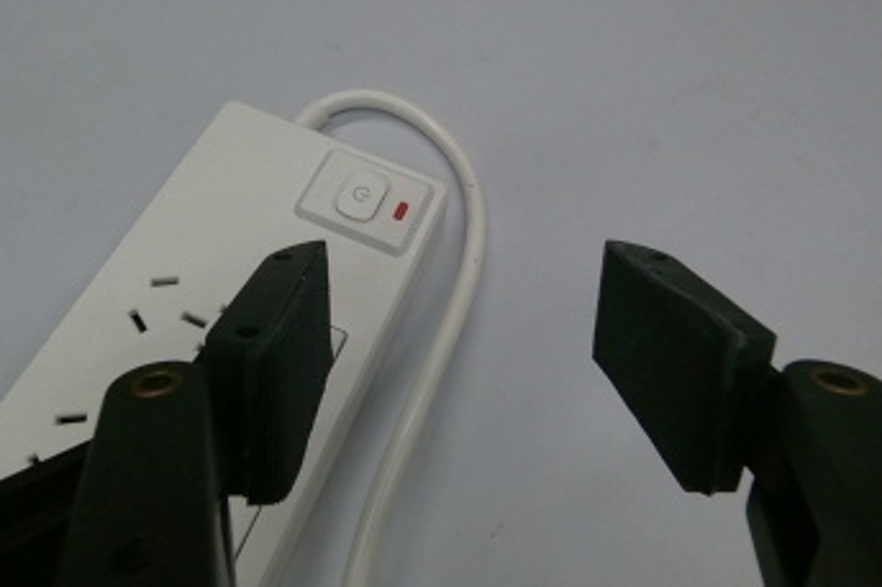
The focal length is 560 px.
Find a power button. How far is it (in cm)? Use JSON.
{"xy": [362, 193], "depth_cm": 18.1}
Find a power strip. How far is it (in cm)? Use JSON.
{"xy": [270, 188], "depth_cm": 18.1}
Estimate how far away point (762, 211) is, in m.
0.222
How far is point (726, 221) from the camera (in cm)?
21.8
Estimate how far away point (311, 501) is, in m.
0.152
